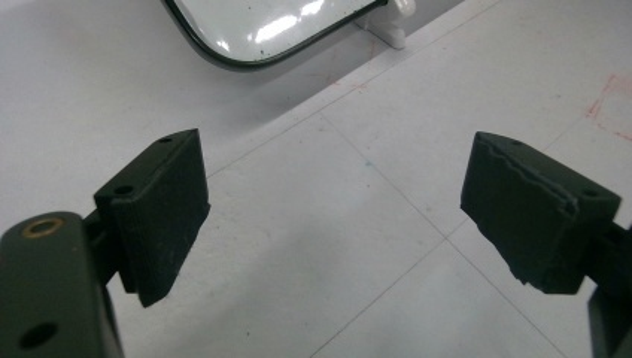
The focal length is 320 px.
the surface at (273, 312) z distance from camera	13 cm.
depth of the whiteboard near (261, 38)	16 cm.
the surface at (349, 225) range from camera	15 cm.
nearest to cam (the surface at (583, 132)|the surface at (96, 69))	The surface at (583, 132).
